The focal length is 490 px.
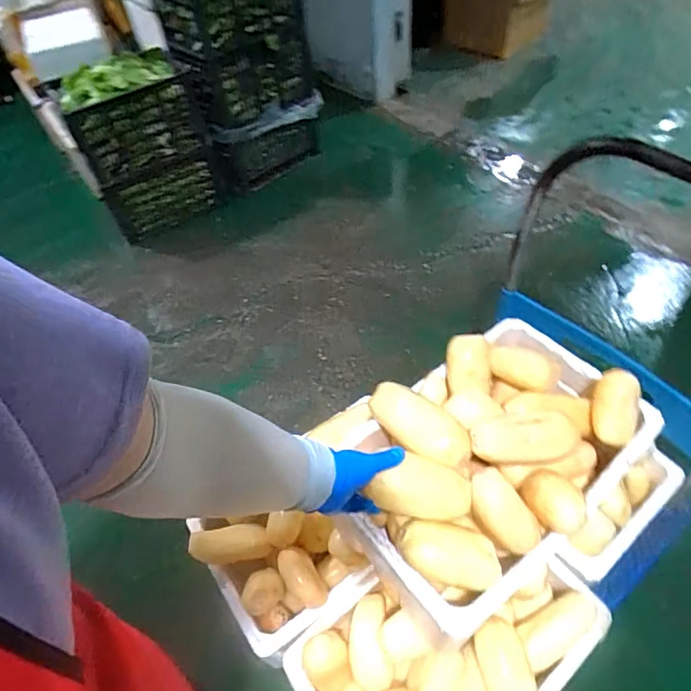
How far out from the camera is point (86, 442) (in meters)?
0.277

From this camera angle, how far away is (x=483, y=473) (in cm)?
65.8

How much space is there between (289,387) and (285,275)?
496mm

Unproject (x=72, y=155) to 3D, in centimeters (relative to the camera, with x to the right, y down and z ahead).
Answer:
(-128.9, -89.8, 232.5)

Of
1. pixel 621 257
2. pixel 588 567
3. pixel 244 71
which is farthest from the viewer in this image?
pixel 621 257

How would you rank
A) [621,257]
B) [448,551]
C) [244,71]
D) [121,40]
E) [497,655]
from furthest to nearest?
[121,40] > [621,257] > [244,71] > [497,655] > [448,551]

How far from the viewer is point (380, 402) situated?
2.410ft

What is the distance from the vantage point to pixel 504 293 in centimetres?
103.2

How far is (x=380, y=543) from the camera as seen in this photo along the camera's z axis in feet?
2.165

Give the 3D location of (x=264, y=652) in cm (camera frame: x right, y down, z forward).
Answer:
(-13.3, 50.2, 80.4)

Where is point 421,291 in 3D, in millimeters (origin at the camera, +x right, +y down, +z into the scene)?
(290, -207, 1876)

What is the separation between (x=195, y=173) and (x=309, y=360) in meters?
0.898

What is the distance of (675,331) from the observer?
81.62 inches

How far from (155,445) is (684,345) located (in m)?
2.357

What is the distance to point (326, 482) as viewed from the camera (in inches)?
20.36

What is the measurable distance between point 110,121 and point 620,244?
2076 millimetres

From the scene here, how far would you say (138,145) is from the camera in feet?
6.097

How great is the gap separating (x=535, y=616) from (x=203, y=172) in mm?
1867

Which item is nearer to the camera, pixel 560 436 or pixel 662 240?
pixel 560 436

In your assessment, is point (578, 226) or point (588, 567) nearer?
point (588, 567)

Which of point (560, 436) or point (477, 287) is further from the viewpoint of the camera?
point (477, 287)

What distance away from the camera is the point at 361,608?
0.854 m

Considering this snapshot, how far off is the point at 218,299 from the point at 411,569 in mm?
1448
